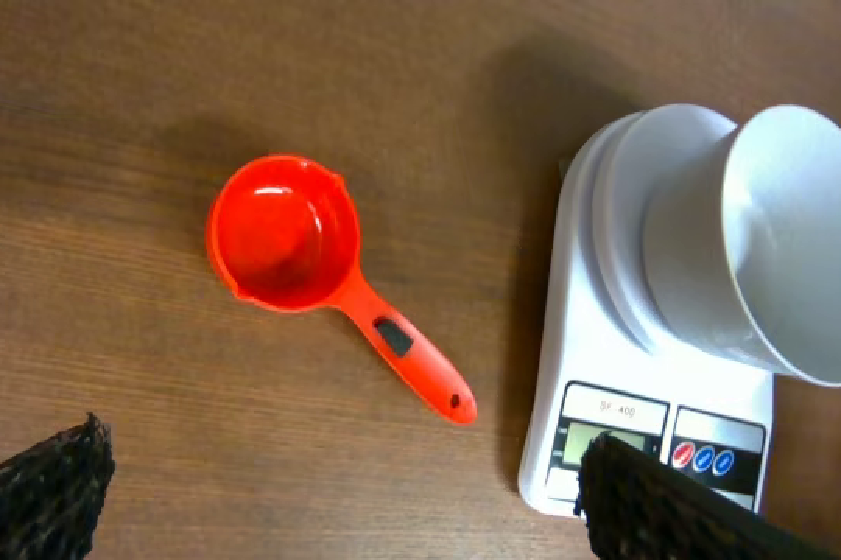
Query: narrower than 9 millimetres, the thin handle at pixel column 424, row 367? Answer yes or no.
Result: No
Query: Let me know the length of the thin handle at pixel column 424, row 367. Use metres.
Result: Approximately 0.082 metres
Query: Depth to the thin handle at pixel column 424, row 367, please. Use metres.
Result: Approximately 0.217 metres
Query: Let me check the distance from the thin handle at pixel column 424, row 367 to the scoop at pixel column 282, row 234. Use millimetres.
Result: Approximately 83 millimetres
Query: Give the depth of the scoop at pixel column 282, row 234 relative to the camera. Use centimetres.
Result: Approximately 21.5 centimetres
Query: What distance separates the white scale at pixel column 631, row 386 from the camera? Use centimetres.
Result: Approximately 24.9 centimetres
